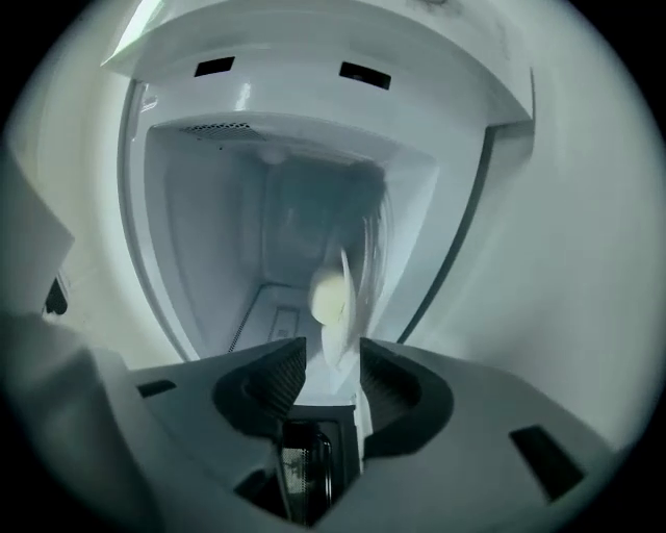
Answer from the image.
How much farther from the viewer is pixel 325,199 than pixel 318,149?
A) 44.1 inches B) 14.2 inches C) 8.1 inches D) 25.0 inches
C)
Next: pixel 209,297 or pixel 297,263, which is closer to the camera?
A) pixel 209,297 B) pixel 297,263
A)
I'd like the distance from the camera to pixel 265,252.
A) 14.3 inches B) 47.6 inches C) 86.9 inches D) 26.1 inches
A)
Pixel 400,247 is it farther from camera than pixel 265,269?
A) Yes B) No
B)
